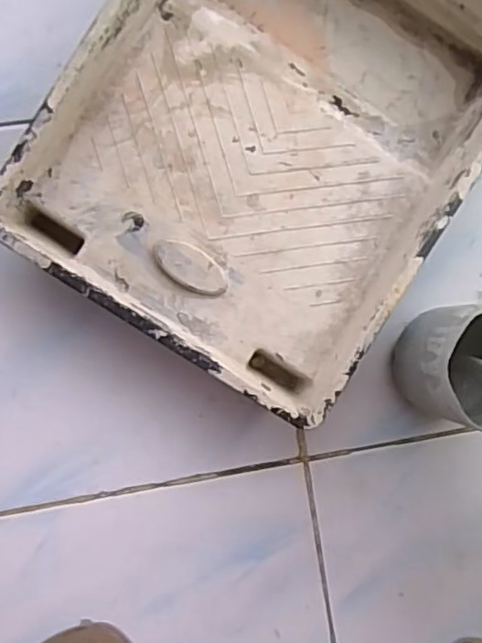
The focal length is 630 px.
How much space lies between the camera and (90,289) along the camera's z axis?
0.440 meters

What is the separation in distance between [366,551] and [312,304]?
215 mm

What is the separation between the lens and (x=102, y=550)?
0.494 metres

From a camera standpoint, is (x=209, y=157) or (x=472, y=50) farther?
(x=472, y=50)

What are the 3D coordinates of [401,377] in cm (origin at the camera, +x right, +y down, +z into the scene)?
(12.8, 4.5, 50.1)

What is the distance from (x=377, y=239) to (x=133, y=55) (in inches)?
9.10

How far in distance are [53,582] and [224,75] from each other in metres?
0.418

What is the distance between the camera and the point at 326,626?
0.516 meters

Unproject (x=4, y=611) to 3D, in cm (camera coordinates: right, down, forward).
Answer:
(-18.8, 23.1, 49.6)

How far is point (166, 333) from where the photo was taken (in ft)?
1.458

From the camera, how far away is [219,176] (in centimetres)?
48.2

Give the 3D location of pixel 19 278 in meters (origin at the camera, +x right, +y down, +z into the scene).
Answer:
(-0.174, -0.033, 0.502)

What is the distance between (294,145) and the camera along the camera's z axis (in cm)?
49.4

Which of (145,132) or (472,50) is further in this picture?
(472,50)

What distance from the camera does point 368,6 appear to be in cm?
53.3

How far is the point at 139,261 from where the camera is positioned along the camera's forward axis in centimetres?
47.3

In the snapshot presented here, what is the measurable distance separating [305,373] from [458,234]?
0.604 ft

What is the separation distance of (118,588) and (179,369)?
0.181m

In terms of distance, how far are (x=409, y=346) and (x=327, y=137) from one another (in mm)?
174

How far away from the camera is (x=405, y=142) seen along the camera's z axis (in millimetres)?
521
